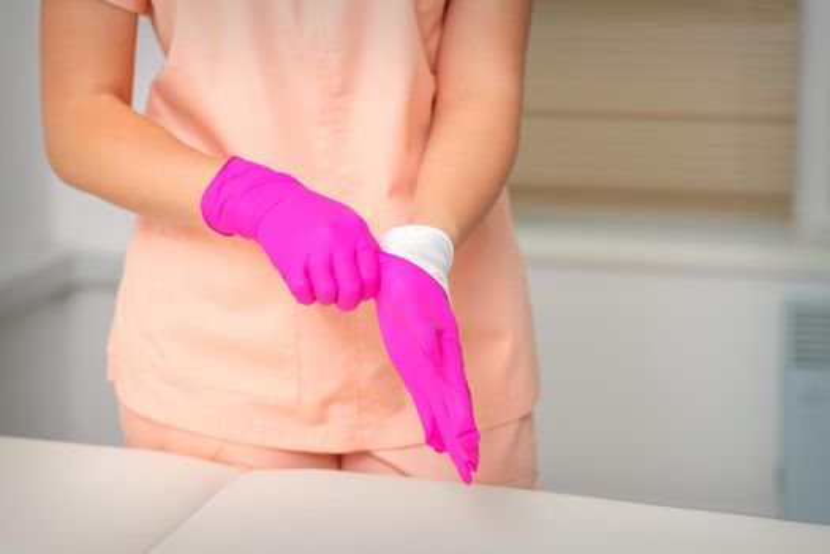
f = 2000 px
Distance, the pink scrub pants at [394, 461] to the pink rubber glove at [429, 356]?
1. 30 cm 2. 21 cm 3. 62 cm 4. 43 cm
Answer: 2.
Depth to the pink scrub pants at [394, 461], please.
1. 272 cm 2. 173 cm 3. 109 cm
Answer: 2.
